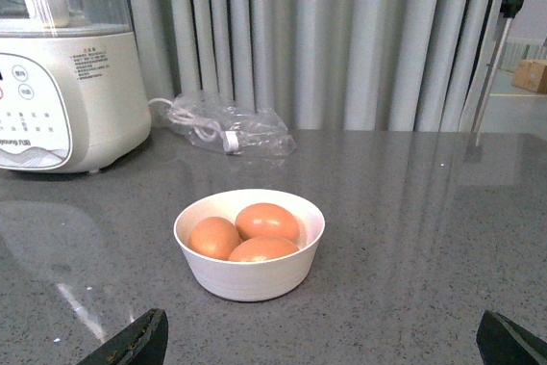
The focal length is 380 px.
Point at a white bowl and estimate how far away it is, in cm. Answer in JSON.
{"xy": [242, 281], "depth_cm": 26.8}
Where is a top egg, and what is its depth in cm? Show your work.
Position in the image: (263, 219)
Edge pixels: (236, 219), (297, 223)
Size in the image = sqrt((297 - 236)^2 + (223 - 219)^2) = 61 px
Physical size: about 5.3 cm
Distance from the camera = focal length * physical size / size in the image = 380 * 5.3 / 61 = 33.0 cm
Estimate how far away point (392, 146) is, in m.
0.619
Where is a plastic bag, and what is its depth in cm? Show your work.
Position in the image: (221, 127)
Edge pixels: (221, 151), (234, 103)
Size in the image = sqrt((234 - 221)^2 + (151 - 103)^2) = 50 px
Physical size: about 7.6 cm
Distance from the camera = focal length * physical size / size in the image = 380 * 7.6 / 50 = 57.8 cm
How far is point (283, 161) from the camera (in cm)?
56.4
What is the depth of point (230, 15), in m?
0.617
